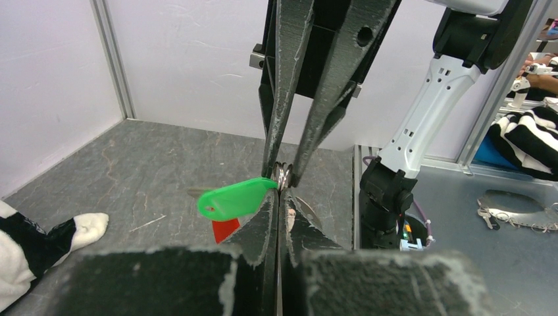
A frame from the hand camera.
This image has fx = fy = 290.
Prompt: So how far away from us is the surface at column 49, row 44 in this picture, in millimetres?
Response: 643 mm

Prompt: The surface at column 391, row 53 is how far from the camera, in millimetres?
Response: 672 mm

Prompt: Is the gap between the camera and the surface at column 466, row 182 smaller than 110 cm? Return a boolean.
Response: true

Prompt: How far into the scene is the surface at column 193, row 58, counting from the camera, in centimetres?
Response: 78.3 cm

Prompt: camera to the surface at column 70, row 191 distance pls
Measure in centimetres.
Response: 60.5 cm

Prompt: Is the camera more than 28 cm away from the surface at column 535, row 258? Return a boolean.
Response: true

